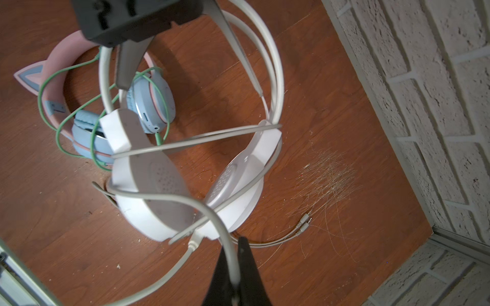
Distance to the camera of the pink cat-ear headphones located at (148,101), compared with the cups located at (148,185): farther.
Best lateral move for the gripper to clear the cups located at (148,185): right.
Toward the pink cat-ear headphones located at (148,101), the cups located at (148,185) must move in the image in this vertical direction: up.
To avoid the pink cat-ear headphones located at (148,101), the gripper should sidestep right.
